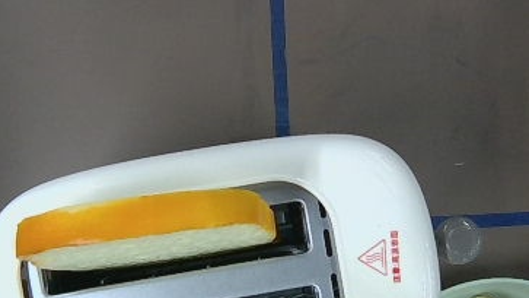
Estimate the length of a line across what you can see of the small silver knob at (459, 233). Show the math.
Actual span ≈ 2.5 cm
Endpoints: (459, 216), (459, 265)
Apparent span = 265 − 216 = 49 px
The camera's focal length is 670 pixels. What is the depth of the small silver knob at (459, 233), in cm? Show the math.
Depth = focal length × actual span / apparent span = 670 × 2.5 / 49 = 34.2 cm
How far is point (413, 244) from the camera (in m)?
0.327
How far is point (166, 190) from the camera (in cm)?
32.3
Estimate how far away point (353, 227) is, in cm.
32.6
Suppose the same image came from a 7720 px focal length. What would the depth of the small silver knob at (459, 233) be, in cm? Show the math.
Depth = focal length × actual span / apparent span = 7720 × 2.5 / 49 = 393.9 cm
